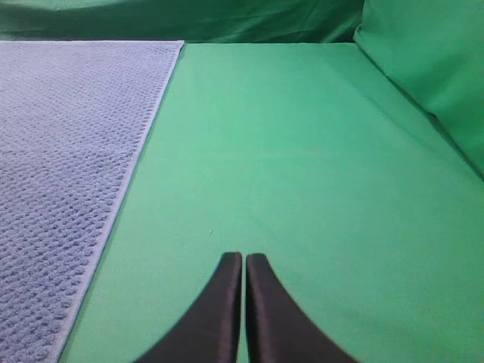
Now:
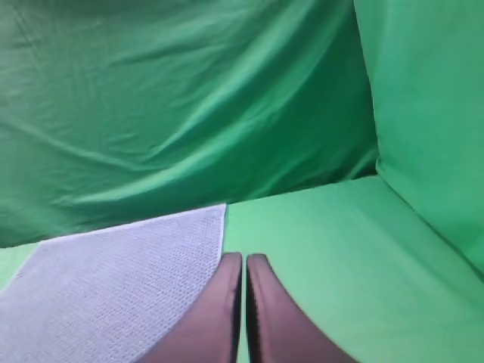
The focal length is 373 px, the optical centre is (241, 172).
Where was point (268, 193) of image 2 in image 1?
[234, 41]
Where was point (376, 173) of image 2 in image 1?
[353, 42]
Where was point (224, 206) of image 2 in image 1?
[182, 41]
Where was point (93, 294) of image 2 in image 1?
[12, 90]
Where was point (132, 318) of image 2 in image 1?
[54, 114]
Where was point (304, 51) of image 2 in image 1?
out of view
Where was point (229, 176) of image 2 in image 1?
[194, 10]
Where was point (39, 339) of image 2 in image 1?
out of view
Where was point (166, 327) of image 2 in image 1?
[93, 126]
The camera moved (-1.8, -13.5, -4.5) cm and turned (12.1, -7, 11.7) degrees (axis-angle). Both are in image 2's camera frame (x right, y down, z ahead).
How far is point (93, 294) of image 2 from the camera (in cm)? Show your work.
Same point in image 1: (12, 90)
Lens distortion: small
With the camera's turn undone = (12, 90) rotated by (-12.1, 7, -11.7) degrees = (69, 212)
Shift in y = 212 - 294 = -82 px
Pixels from centre = 212 - 172 = 40 px
Depth = (focal length * move down - pixels from centre * move ahead) / shift = (373 * (-13.5) - 40 * (-4.5)) / (-82) = (-5035.5 - (-180)) / (-82) = -4855.5 / (-82) = 59.2 cm
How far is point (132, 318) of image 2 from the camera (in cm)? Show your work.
Same point in image 1: (54, 114)
Lens distortion: small
With the camera's turn undone = (54, 114) rotated by (-12.1, 7, -11.7) degrees = (108, 226)
Shift in y = 226 - 318 = -92 px
Pixels from centre = 226 - 172 = 54 px
Depth = (focal length * move down - pixels from centre * move ahead) / shift = (373 * (-13.5) - 54 * (-4.5)) / (-92) = (-5035.5 - (-243)) / (-92) = -4792.5 / (-92) = 52.1 cm
